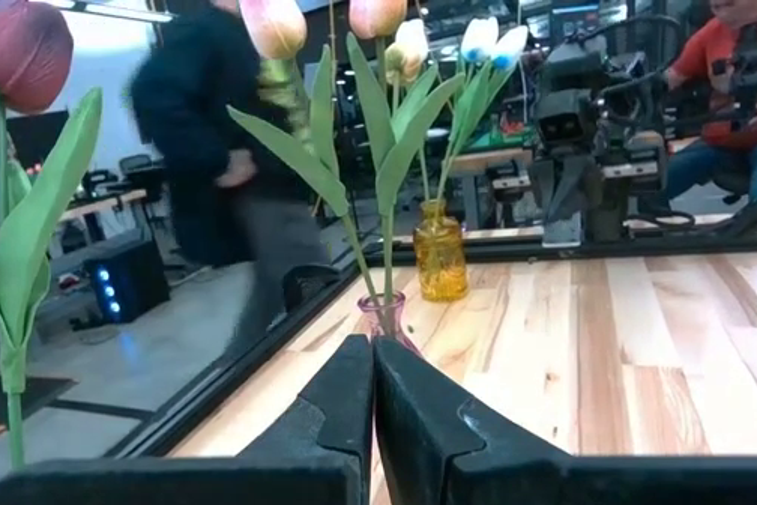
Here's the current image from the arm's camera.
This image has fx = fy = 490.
Were the wrist camera rolled upside down about its lens axis, would the green leaf located at column 271, row 136 show up to the left or right of the yellow vase located at column 437, row 233?
Right
Seen from the camera, is the motion right or left when the hand shifts sideways from where the green leaf located at column 271, row 136 is to where the white tulip located at column 481, row 35 is?
Right
Scanning the photo from top to bottom, which of the yellow vase located at column 437, row 233 or the green leaf located at column 271, row 136 would you reach last?
The yellow vase
Using a heat-style depth colormap where near is light and far is dark, would the white tulip located at column 481, row 35 or the green leaf located at column 271, row 136 be the lighter patch? Answer the green leaf located at column 271, row 136 or the white tulip located at column 481, row 35.
The green leaf
Sorting by position in the frame with the highest in the image listed first, which of the white tulip located at column 481, row 35 or the green leaf located at column 271, row 136 comes first?
The white tulip
